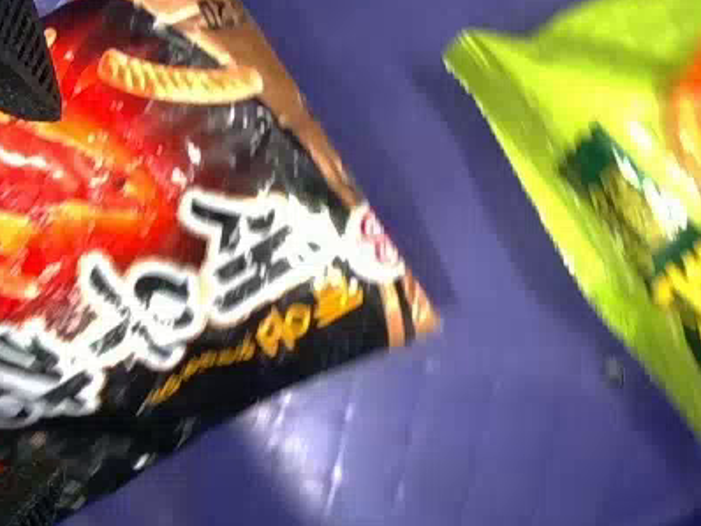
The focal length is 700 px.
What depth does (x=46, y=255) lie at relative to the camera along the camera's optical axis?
220 mm

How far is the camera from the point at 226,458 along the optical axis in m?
0.273

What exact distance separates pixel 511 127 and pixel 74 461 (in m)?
0.185

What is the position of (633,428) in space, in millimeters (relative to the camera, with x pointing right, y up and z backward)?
(100, -59, -246)

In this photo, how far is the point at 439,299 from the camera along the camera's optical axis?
0.252 meters

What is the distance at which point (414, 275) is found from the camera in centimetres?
25.2

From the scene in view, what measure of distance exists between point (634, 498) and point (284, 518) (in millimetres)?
132

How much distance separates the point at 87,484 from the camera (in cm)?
24.2

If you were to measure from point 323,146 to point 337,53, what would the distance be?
4.2cm

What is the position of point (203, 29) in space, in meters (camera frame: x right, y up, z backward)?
(-0.046, 0.074, -0.220)

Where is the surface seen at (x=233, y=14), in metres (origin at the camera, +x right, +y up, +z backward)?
(-0.038, 0.080, -0.225)

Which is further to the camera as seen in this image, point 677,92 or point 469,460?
point 469,460

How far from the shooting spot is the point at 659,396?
0.798 feet

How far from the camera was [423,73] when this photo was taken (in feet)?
0.799

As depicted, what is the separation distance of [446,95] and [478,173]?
2.9cm

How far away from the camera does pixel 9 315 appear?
0.222m

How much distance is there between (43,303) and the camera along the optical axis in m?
0.221

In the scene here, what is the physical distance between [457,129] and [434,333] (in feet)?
0.241

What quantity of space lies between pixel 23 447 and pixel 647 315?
209 mm
